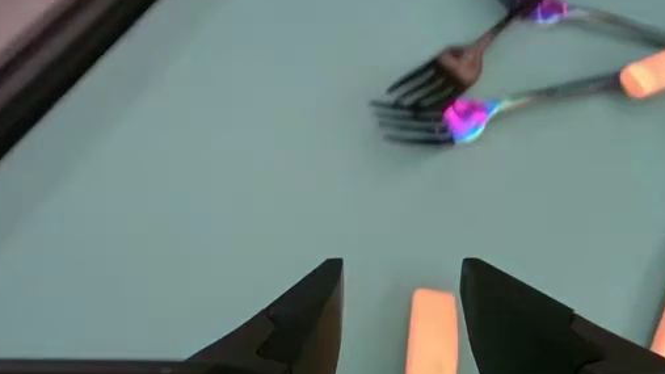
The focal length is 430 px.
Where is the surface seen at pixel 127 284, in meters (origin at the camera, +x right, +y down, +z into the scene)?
(-0.081, 0.039, 0.173)

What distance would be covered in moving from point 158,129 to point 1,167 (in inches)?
2.49

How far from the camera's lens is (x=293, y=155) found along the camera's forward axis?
0.199 m

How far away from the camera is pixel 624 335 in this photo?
0.590ft

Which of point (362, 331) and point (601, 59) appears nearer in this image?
point (362, 331)

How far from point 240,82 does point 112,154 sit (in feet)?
0.217

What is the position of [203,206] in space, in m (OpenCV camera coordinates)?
(-0.055, 0.009, 0.187)

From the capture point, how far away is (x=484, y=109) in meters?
0.212

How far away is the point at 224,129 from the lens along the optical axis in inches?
7.92

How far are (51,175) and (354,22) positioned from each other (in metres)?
0.161

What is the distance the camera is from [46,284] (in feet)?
0.561

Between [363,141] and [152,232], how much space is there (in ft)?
0.333

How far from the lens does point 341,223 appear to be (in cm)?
18.9

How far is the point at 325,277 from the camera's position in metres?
0.091

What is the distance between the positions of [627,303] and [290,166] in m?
0.169

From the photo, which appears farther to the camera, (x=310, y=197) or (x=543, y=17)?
(x=543, y=17)

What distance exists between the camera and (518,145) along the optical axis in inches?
8.31

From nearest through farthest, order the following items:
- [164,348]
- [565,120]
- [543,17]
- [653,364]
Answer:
[653,364]
[164,348]
[565,120]
[543,17]

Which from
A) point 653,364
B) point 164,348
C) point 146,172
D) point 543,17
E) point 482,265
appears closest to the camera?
point 653,364

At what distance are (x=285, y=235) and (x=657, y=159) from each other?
7.90 inches

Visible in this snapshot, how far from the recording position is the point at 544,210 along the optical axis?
0.199 metres

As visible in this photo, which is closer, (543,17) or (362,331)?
(362,331)

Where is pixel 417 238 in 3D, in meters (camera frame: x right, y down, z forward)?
(0.039, 0.023, 0.189)
